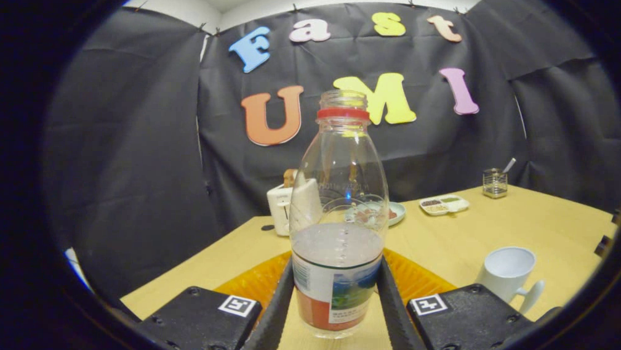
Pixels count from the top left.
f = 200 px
> dist the white toaster at (280,206) to the small plate at (397,210)?
About 14.2 inches
> dist pixel (392,287) to pixel (300,141)?
About 32.6 inches
> dist pixel (245,99) to pixel (373,174)?
About 39.4 inches
> dist the compartment tray at (443,204) to the orange ribbed coaster at (242,284)?
About 25.8 inches
> dist pixel (165,220) to pixel (428,217)?
About 40.0 inches
